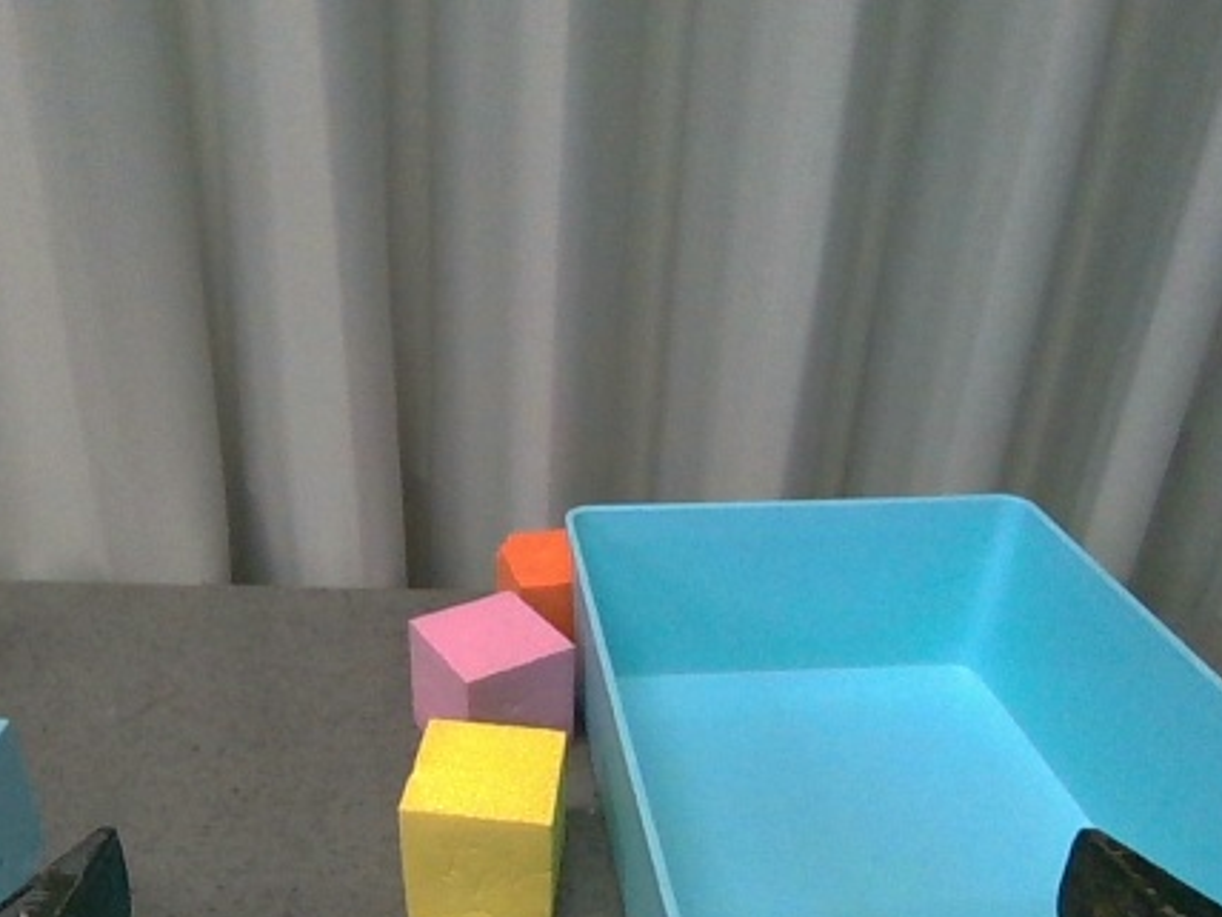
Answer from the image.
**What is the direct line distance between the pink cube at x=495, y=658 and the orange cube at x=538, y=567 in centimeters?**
10.0 cm

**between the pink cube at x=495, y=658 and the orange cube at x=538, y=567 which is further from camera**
The orange cube

